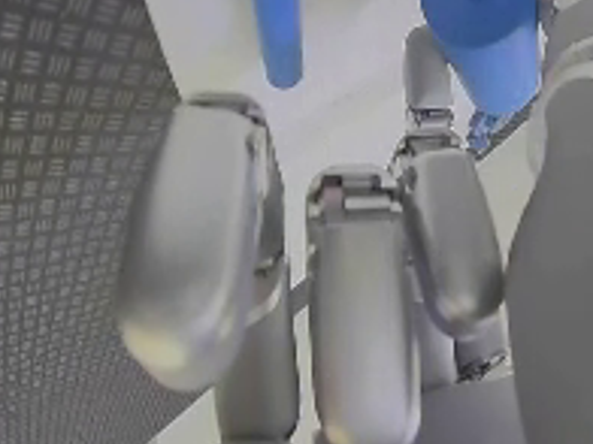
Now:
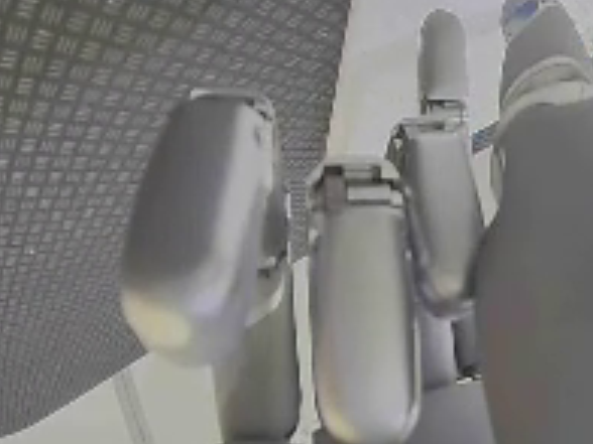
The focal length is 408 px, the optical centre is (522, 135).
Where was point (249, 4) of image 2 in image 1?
[85, 166]
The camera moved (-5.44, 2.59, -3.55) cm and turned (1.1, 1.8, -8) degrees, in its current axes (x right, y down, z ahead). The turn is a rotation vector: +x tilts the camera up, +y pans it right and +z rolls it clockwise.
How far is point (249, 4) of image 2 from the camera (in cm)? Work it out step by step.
Same point in image 1: (85, 166)
Lens distortion: too large to triangulate
Depth ≈ 12.0 cm
